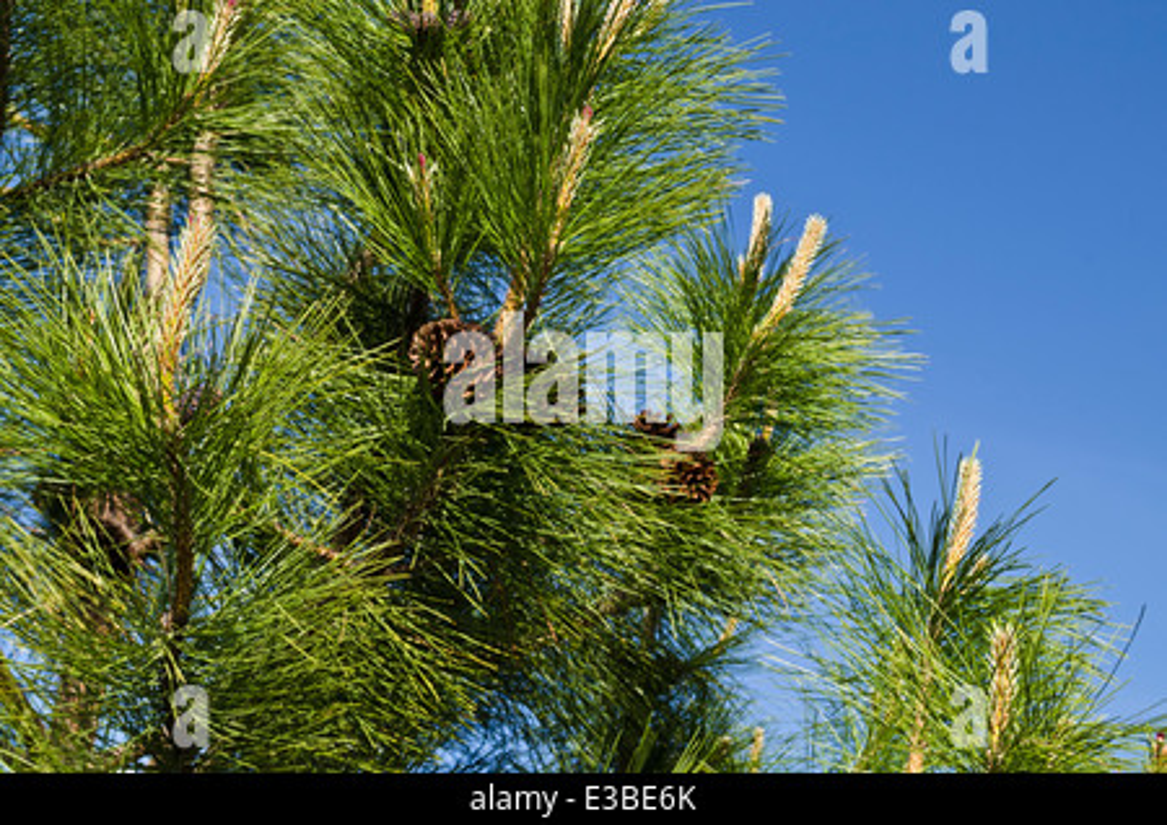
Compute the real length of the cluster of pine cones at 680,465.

Around 0.10m, longest side.

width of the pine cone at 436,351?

The pine cone at 436,351: about 0.06m.

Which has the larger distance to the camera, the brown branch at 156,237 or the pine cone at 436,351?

I think the brown branch.

